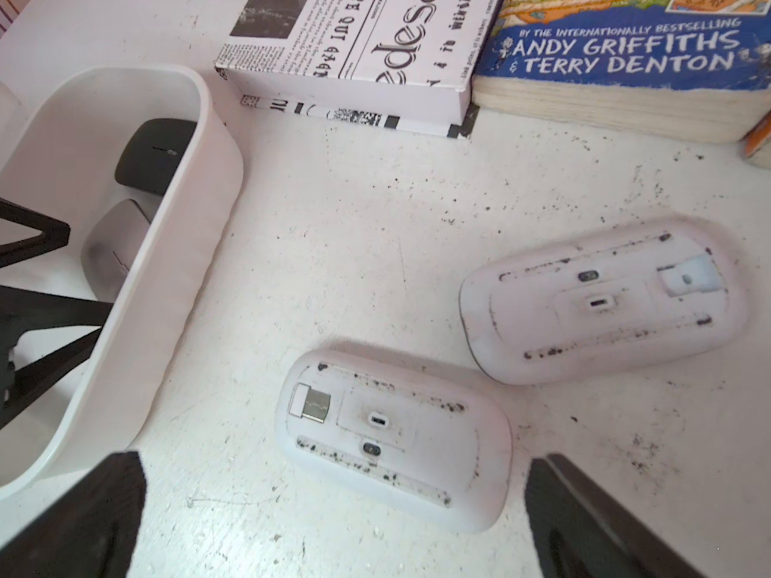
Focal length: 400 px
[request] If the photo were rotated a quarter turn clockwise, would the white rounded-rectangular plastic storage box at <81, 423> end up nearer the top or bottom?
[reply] top
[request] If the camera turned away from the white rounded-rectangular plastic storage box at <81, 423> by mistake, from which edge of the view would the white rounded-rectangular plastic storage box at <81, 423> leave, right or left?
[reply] left
